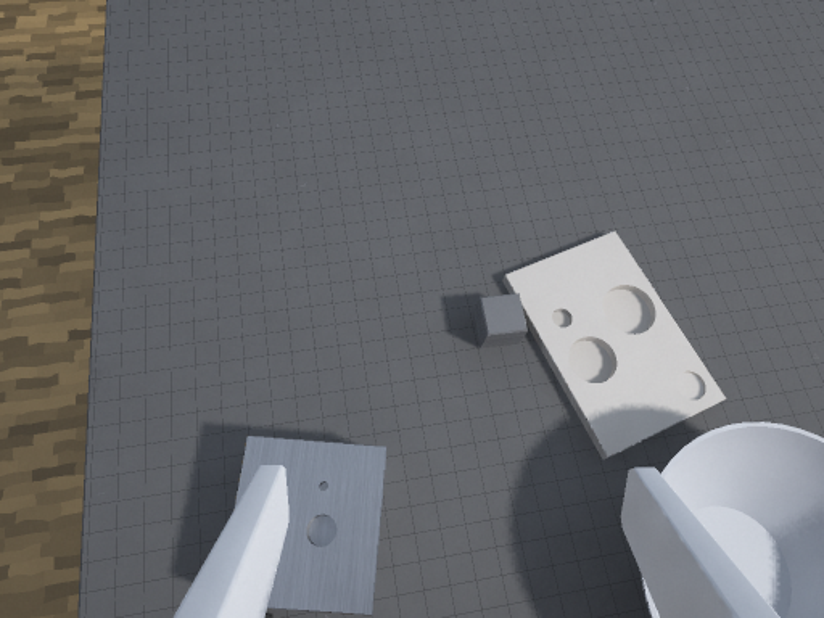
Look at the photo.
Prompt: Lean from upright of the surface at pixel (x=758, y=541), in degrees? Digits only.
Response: 90

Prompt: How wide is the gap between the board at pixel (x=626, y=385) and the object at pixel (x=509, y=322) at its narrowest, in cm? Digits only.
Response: 0.5

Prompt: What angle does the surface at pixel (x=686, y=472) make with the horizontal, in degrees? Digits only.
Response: 57

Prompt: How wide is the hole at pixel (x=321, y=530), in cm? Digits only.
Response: 1.7

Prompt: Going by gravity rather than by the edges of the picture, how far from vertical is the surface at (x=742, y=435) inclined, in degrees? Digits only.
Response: 23

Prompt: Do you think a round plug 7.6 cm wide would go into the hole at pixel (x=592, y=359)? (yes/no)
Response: No.

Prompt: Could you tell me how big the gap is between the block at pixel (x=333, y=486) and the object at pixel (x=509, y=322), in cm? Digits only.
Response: 10.2

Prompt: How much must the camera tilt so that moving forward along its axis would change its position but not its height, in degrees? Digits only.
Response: 67

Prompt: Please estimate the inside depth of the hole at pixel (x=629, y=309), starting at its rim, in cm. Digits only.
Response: 0.8

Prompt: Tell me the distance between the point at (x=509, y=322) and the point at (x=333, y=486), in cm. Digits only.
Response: 15.9

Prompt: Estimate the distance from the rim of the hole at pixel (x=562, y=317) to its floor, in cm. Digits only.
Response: 0.6

